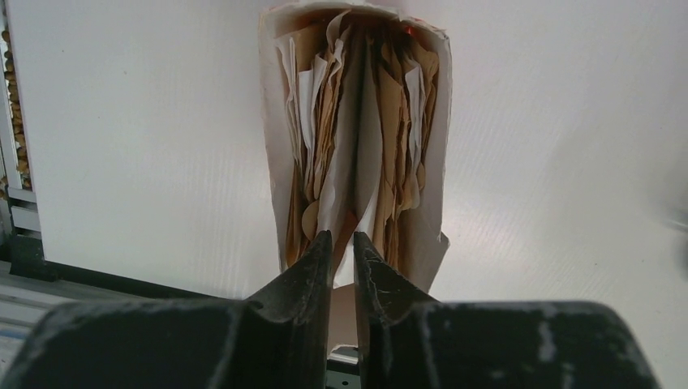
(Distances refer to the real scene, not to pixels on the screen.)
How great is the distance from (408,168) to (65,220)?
29.1 cm

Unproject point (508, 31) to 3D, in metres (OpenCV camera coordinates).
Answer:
(0.101, -0.102, 0.214)

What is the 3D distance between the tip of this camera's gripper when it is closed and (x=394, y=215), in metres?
0.02

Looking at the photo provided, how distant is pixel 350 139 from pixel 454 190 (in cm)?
13.4

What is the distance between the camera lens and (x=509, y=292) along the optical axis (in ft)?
1.00

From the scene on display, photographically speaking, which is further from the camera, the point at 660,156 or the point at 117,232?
the point at 117,232

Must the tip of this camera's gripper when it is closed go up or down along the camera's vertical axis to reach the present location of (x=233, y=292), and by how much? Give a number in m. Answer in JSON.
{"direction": "down", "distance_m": 0.069}

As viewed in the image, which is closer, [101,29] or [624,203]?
[101,29]

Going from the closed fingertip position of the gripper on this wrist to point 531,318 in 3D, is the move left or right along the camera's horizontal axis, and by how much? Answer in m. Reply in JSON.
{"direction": "right", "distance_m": 0.019}

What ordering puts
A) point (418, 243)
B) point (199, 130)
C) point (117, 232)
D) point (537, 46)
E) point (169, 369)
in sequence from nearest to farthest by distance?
1. point (169, 369)
2. point (418, 243)
3. point (537, 46)
4. point (199, 130)
5. point (117, 232)

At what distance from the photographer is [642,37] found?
214 millimetres

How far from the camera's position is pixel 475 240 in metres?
0.28

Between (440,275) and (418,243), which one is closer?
(418,243)

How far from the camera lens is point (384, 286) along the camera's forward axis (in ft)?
0.28

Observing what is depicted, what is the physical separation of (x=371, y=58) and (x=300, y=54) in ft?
0.14

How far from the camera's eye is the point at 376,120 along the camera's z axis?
0.15 m

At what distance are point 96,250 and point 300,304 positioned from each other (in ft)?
0.98

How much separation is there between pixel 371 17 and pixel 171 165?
18.9 centimetres

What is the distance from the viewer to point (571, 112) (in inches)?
9.25

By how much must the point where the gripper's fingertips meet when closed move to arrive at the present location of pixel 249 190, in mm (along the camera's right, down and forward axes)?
(-72, -22, 116)

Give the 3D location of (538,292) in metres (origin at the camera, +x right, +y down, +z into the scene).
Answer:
(0.169, 0.085, 0.303)

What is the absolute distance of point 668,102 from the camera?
23.1 cm

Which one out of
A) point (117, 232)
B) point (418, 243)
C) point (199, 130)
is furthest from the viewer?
point (117, 232)

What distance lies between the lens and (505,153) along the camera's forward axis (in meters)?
0.25

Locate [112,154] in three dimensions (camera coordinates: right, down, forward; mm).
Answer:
(-172, -31, 254)

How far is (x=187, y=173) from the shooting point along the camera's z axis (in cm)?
26.0
